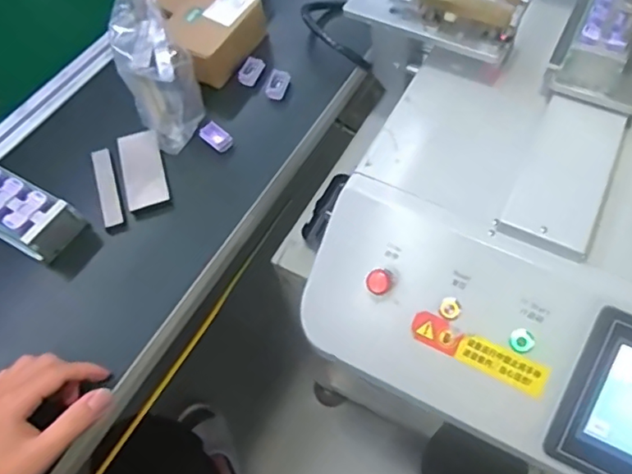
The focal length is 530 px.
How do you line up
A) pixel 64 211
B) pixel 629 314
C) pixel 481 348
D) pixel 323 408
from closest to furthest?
pixel 629 314 < pixel 481 348 < pixel 64 211 < pixel 323 408

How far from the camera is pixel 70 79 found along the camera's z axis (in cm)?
69.8

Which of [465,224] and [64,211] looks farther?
[64,211]

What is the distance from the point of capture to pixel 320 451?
115.2 centimetres

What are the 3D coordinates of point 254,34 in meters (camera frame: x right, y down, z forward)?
(-0.075, -0.259, 0.673)

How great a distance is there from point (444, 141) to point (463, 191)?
0.07 m

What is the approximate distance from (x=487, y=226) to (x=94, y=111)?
1.669ft

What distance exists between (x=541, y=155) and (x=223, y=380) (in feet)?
2.90

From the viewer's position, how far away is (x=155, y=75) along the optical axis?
542 mm

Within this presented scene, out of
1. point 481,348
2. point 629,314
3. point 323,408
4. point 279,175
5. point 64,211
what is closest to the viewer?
point 629,314

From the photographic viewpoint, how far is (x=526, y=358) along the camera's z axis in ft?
1.58

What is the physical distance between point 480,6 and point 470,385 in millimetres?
373

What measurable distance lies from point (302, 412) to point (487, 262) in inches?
31.62

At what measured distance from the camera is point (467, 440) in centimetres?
65.1

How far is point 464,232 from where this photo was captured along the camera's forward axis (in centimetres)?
49.7

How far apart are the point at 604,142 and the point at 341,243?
281mm

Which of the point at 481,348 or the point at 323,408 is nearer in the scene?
the point at 481,348

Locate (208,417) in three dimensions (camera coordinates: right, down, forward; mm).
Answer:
(-213, 370, 1177)

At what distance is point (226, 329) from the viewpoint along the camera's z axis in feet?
3.83

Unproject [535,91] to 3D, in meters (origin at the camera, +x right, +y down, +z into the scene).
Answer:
(0.245, -0.161, 0.558)

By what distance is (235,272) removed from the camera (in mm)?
651

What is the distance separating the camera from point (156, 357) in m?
0.56

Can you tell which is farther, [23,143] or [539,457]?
[23,143]
